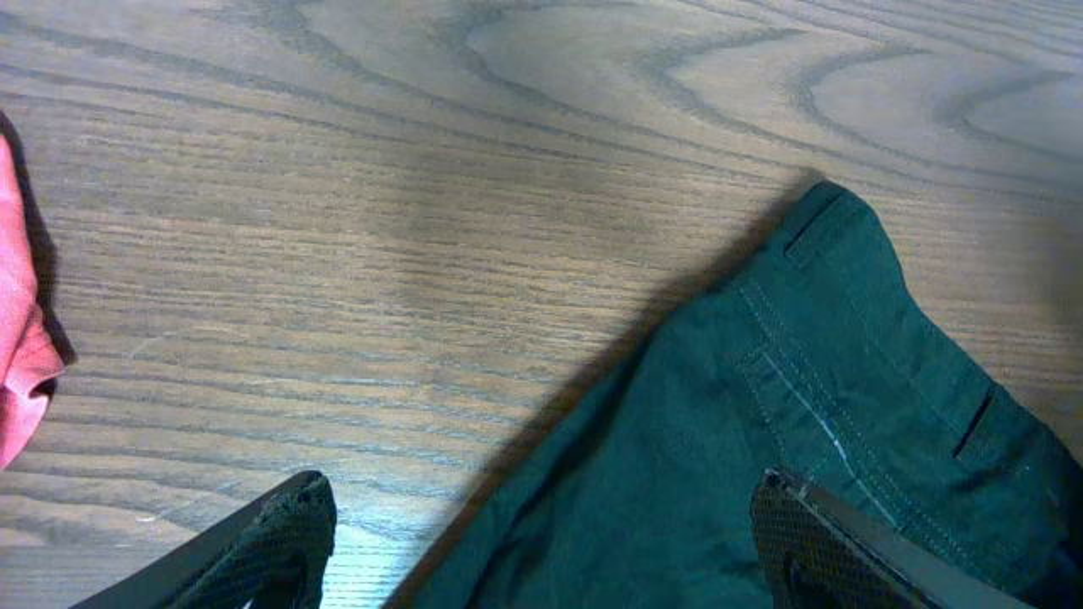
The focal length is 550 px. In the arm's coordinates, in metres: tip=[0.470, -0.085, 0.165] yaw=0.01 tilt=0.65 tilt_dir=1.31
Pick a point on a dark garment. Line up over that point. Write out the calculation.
Dark garment: at (799, 373)
Where the gripper would land: (469, 435)
Error right in the picture ≈ 0.168 m
Error up in the picture ≈ 0.032 m
Picture right, in the arm's axes = (cos(yaw), sin(yaw)) = (cos(0.01), sin(0.01)) = (1.000, 0.010)
Picture up, in the arm's axes = (-sin(yaw), cos(yaw)) = (-0.010, 1.000)
Move = error right × picture right + error up × picture up = 0.168 × (1.000, 0.010) + 0.032 × (-0.010, 1.000) = (0.168, 0.034) m
New position = tip + move = (0.470, -0.085) + (0.168, 0.034) = (0.638, -0.051) m
Distance to move = √(0.168² + 0.034²) = 0.171 m
Lined up already (within 0.02 m)? 0.171 ≥ 0.02, so no
